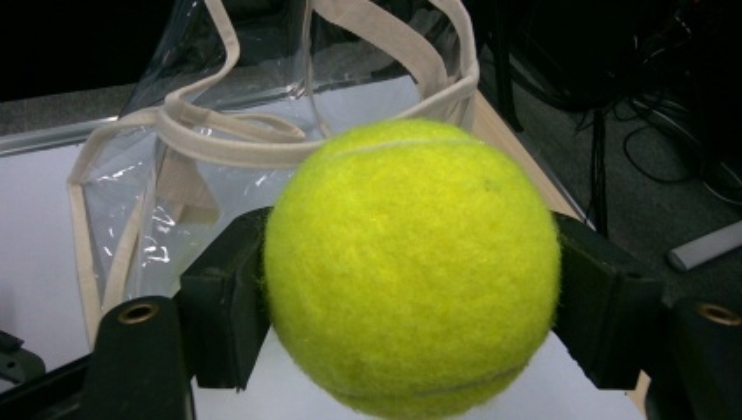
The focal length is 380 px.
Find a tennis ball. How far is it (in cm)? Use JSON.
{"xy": [410, 256], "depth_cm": 6.6}
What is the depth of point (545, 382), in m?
0.308
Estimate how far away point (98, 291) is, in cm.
29.2
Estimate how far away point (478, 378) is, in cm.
6.8
